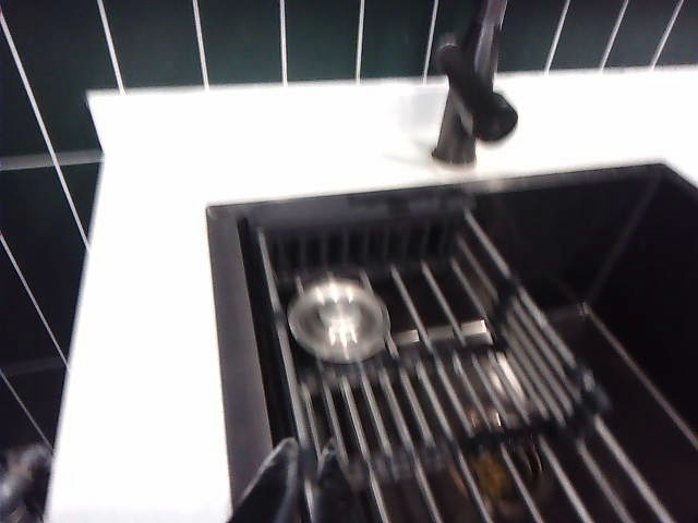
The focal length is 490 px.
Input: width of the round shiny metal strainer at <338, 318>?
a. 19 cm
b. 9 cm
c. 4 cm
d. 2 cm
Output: b
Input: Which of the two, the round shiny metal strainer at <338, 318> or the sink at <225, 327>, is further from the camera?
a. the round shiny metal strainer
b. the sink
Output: a
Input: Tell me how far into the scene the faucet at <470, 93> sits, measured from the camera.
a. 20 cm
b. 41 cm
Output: b
